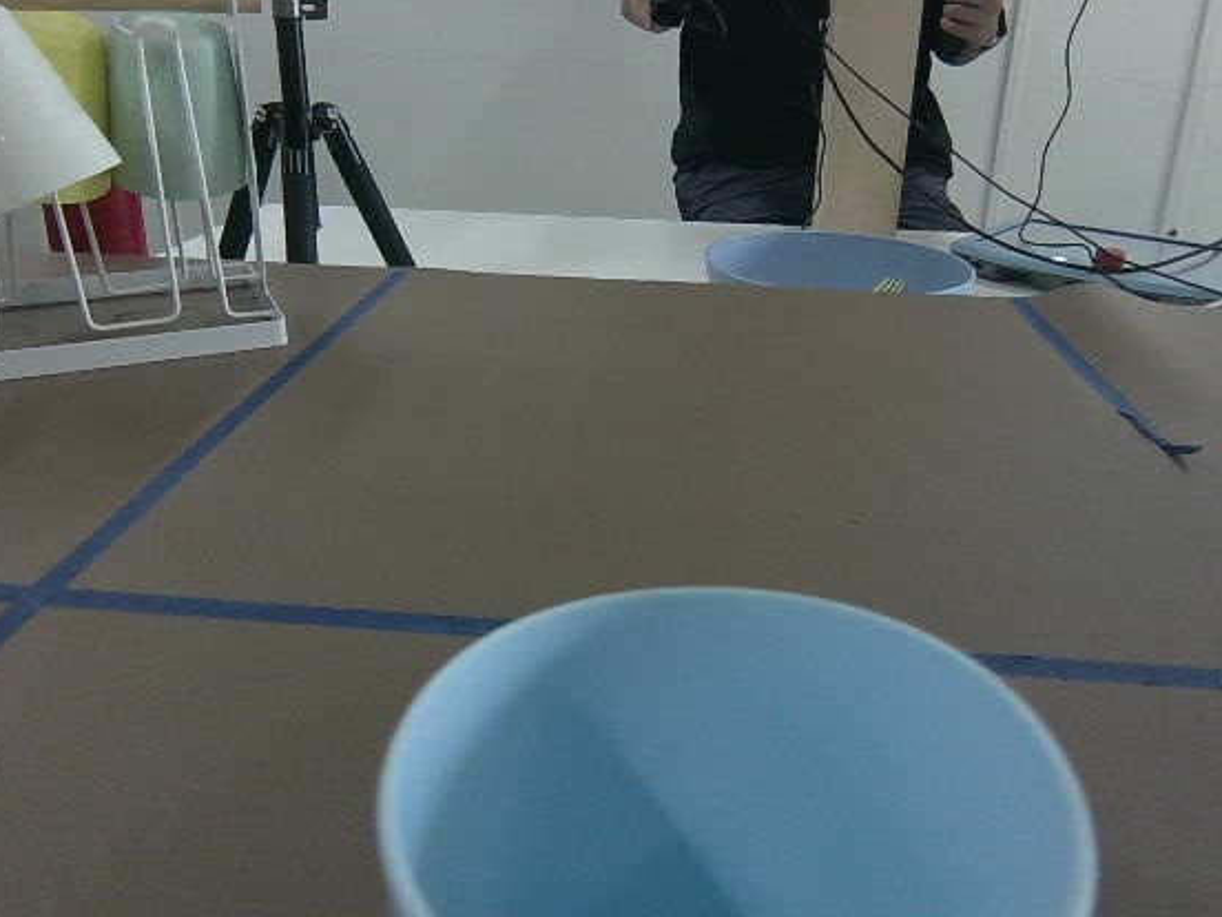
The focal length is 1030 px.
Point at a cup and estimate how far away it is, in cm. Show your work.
Position in the image: (178, 47)
Opposite edges: (171, 14), (182, 197)
Apparent span = sqrt((182 - 171)**2 + (197 - 14)**2) = 183 px
Real span ~ 8.9 cm
Depth = focal length * real span / apparent span = 1030 * 8.9 / 183 = 50.1 cm
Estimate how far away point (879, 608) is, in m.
0.32
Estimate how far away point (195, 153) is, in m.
0.52
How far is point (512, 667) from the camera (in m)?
0.19
